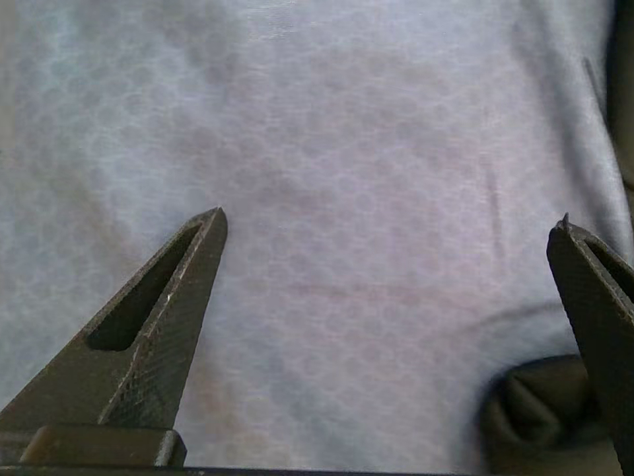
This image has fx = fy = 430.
How far back from the lens is pixel [346, 103] (centimetres)? -> 13.7 centimetres
Tell me which of pixel [287, 208] and pixel [578, 250] is more distant from the lens. -> Pixel [287, 208]
I want to know how far pixel [287, 208] is from pixel [346, 103]. Report lengths in centimetres. -> 3.8 centimetres
Pixel [228, 195] is how far from the camera (centimetres)? -> 13.5 centimetres
Measure how far pixel [578, 250] and pixel [603, 281] are from each other. Report lengths in centimetres. -> 1.2 centimetres
Not the pixel distance, the real one: how far is pixel [248, 79] from pixel [228, 195] (centimetres)? -> 3.6 centimetres
Give me the depth of pixel [603, 281]. Report lengths in centimetres. -> 8.7 centimetres
distance camera pixel [360, 315]
Report lengths in centimetres. -> 13.6 centimetres
